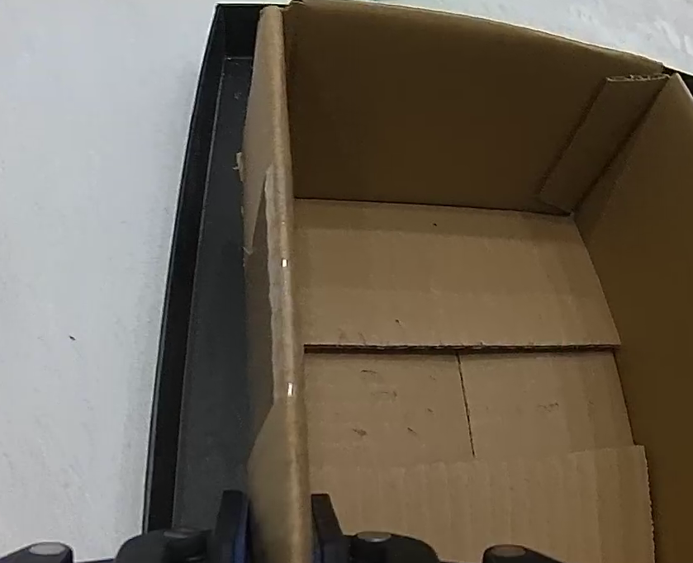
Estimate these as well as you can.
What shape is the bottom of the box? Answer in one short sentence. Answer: The bottom of the box is rectangular.
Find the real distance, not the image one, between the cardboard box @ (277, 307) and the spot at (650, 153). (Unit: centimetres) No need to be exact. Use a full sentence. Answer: The cardboard box @ (277, 307) and the spot at (650, 153) sit about 17 centimetres from each other.
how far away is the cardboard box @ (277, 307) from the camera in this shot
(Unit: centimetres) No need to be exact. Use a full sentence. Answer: The camera sees the cardboard box @ (277, 307) at a depth of 13 centimetres.
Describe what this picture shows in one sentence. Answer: A gripper's dark fingers are on either side of the wall of an open, empty cardboard box, which sits in a black tray on a pale surface.
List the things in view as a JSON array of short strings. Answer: ["cardboard box", "black tray", "pale surface", "gripper fingers"]
